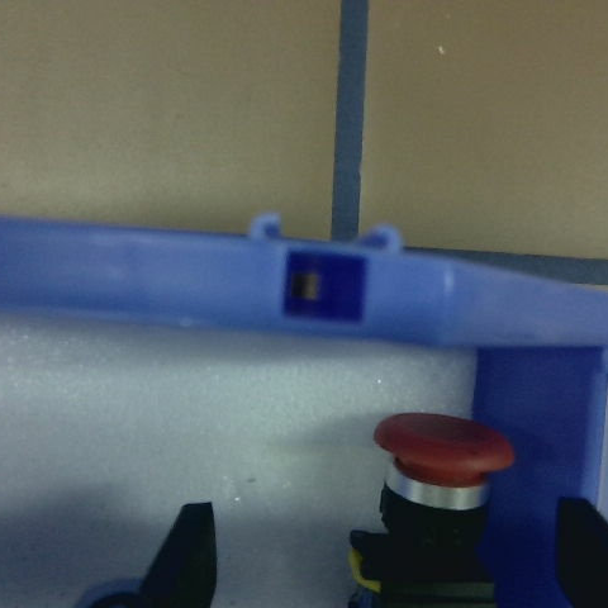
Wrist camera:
Taken left-right from the claw, the red-capped button at pixel (443,475) is located 1.7 centimeters to the right.
As far as I can tell, the red-capped button at pixel (443,475) is 15.8 centimeters from the camera.
